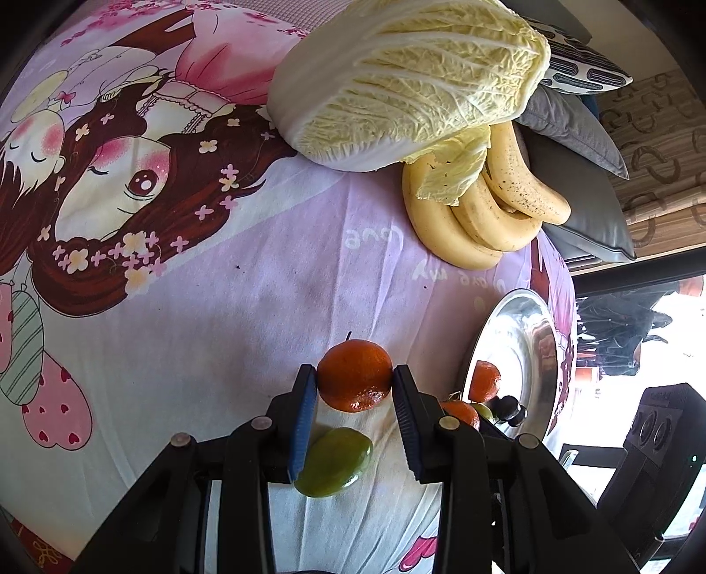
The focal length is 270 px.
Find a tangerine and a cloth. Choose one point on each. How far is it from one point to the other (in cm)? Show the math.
Tangerine: pixel (354, 373), depth ≈ 11.7 cm
Cloth: pixel (175, 272), depth ≈ 13.0 cm
Difference across the image ≈ 11.3 cm
Depth difference = 13.0 − 11.7 = 1.3 cm
Straight-line distance = √(difference across the image² + depth difference²) = √(11.3² + 1.3²) = 11.4 cm
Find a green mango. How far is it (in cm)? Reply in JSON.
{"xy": [339, 457], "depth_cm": 14.1}
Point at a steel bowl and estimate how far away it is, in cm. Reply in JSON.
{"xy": [518, 335], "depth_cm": 29.6}
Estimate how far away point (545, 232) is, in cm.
43.1
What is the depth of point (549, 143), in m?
0.394
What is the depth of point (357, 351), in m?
0.122
